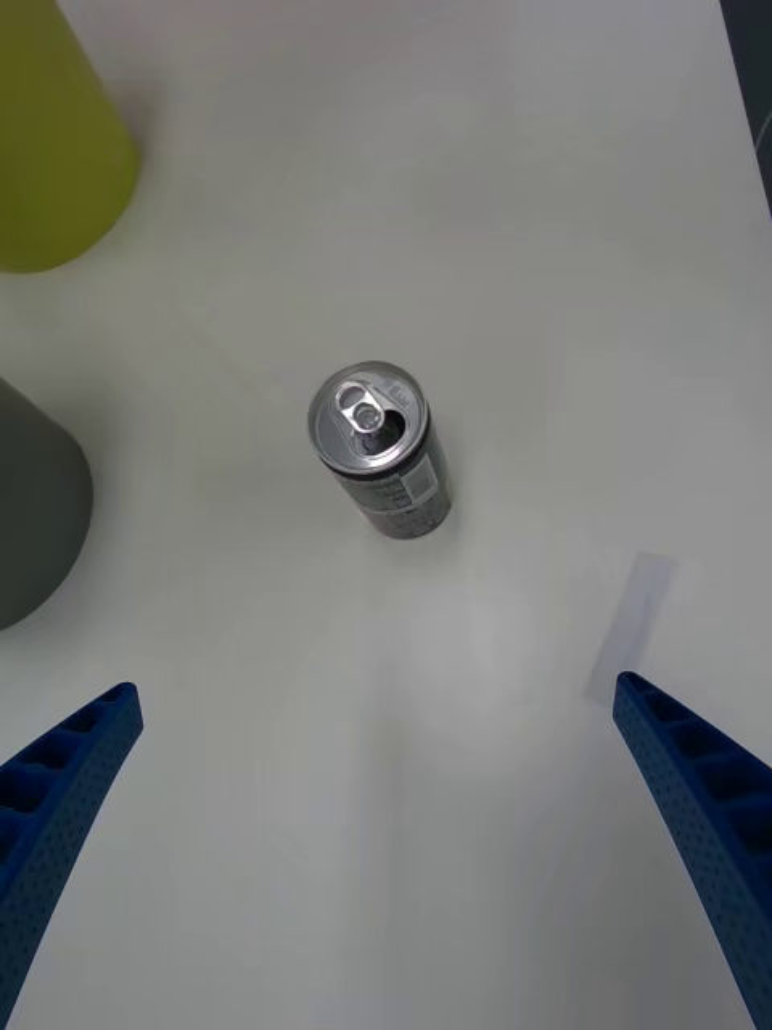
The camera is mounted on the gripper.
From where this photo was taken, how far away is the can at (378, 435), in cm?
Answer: Looks like 26.5 cm.
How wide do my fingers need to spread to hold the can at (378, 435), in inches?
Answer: Best guess: 1.9 in.
